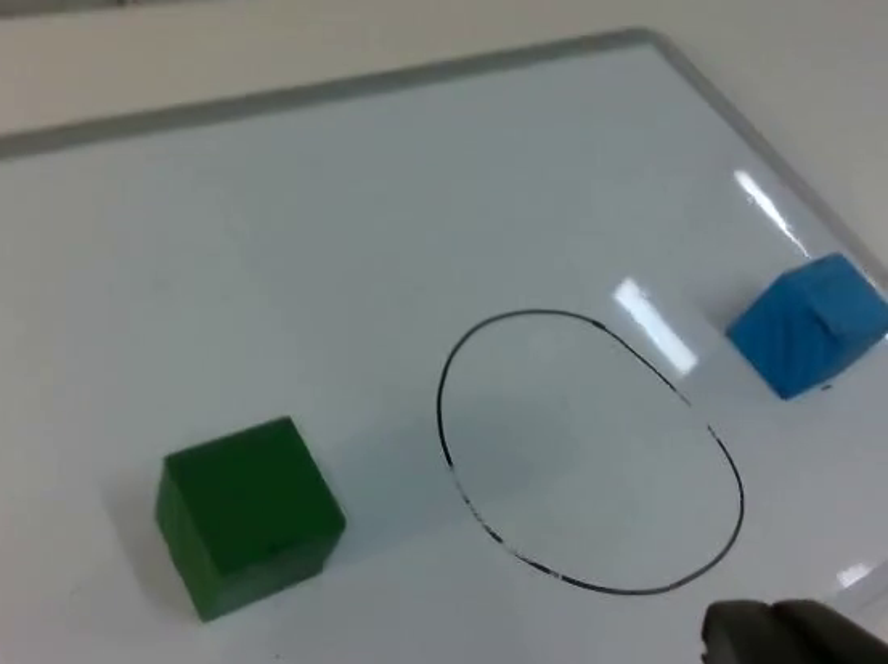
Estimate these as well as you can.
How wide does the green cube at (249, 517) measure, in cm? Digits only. 6.5
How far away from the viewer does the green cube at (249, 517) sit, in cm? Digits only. 33.3
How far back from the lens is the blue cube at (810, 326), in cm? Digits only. 48.5
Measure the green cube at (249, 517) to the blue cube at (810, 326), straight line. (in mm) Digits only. 306
